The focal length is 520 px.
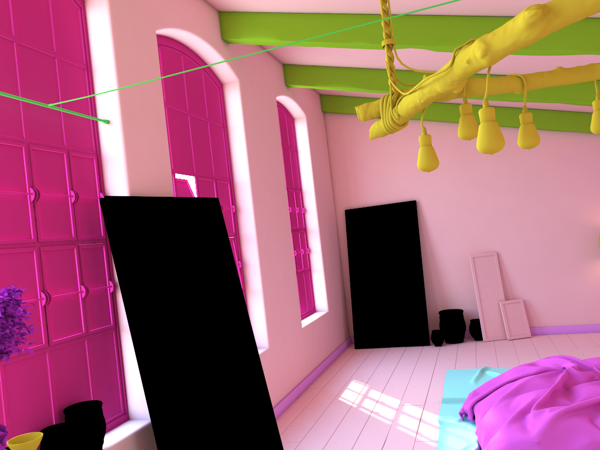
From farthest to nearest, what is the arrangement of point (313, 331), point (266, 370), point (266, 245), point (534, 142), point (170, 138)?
point (313, 331) > point (266, 245) > point (266, 370) > point (170, 138) > point (534, 142)

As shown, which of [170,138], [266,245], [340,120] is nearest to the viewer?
[170,138]

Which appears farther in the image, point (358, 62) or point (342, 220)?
point (342, 220)

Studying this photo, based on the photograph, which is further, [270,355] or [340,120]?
[340,120]

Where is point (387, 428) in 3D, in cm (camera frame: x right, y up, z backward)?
(80, -179, -472)

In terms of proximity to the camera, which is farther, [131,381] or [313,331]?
[313,331]

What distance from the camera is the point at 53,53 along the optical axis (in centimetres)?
326

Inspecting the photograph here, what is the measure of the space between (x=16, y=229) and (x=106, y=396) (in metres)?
1.24

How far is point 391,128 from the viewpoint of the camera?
2.61 m

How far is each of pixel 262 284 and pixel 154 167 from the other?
2.03m

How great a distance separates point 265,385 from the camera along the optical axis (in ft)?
13.3

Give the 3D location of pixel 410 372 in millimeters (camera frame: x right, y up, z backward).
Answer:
(1371, -1755, -6450)

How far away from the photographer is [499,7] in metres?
4.15

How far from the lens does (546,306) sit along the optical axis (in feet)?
25.0

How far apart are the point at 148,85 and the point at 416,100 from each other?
2288 millimetres

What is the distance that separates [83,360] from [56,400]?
0.29 metres

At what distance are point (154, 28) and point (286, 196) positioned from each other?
9.35 ft

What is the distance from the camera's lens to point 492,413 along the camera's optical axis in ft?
13.5

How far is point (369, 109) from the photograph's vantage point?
8.76 ft

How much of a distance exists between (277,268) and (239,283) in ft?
5.68

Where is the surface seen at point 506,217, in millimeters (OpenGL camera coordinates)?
(3090, 199, -7773)

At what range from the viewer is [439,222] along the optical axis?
809cm

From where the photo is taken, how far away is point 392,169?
830cm
